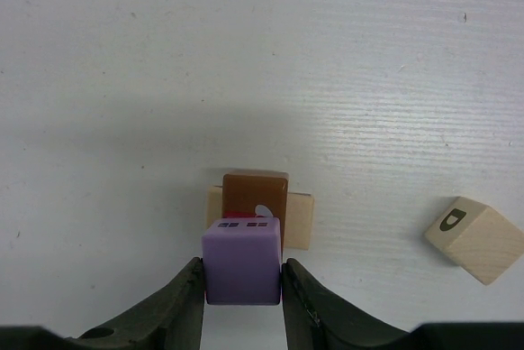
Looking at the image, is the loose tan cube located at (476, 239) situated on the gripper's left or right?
right
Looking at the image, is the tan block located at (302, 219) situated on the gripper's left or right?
right
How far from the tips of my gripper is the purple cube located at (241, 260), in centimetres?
1.2
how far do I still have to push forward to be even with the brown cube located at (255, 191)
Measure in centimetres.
3.3
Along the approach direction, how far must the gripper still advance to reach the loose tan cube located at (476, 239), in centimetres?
1.9
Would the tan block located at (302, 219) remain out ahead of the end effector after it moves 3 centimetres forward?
Yes
